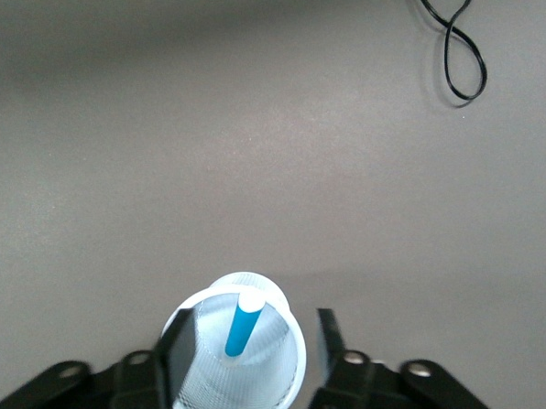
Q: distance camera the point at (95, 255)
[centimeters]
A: about 30.6 centimeters
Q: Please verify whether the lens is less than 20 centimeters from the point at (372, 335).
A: no
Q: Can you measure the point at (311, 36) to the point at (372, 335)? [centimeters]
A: about 27.8 centimeters
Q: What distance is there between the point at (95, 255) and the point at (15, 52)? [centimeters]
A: about 19.9 centimeters
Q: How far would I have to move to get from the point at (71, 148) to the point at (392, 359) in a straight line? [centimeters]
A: about 34.0 centimeters
